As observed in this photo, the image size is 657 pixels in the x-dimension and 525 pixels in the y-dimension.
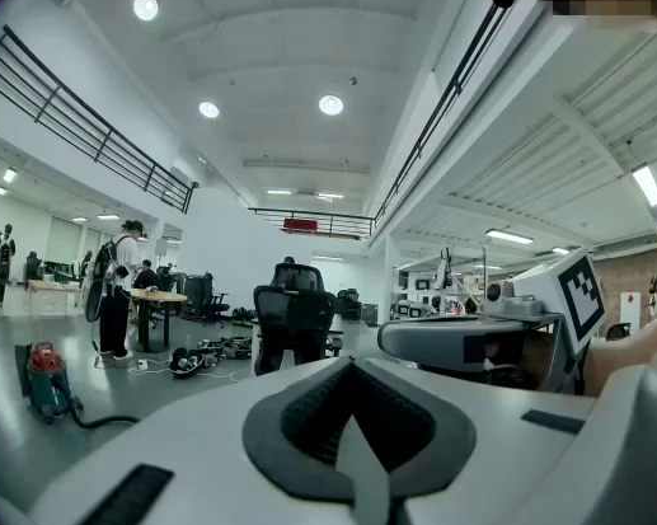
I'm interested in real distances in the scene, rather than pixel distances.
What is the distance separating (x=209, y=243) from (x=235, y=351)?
368.7 centimetres

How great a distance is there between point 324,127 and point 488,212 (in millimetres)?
5465

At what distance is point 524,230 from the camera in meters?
3.042

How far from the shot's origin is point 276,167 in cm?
787.4

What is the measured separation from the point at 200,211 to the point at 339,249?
181.16 inches

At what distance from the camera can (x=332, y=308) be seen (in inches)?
44.56

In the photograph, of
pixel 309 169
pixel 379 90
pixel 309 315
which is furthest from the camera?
pixel 309 169

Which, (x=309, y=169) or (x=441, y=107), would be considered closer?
(x=441, y=107)

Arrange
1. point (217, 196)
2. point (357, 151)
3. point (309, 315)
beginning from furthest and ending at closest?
point (357, 151) > point (217, 196) > point (309, 315)

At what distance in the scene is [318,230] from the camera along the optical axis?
6979mm

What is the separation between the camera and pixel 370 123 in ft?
16.392

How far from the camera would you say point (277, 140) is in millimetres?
6310

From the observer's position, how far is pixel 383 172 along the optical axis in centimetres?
569.6

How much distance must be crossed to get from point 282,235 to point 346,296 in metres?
3.087

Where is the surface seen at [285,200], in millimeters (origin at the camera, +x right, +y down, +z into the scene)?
(-2301, -3271, 9845)

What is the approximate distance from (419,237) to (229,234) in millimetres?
5023

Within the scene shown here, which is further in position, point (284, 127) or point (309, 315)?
point (284, 127)

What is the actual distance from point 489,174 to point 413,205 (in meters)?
1.131

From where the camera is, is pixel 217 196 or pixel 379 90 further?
pixel 217 196

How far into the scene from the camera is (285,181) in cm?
889.5

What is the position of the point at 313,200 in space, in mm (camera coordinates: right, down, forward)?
(-831, -3277, 9880)

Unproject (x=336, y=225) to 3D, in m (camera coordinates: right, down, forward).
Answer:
(0.270, -1.362, 6.996)

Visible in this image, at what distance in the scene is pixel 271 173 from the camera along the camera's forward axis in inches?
329.53
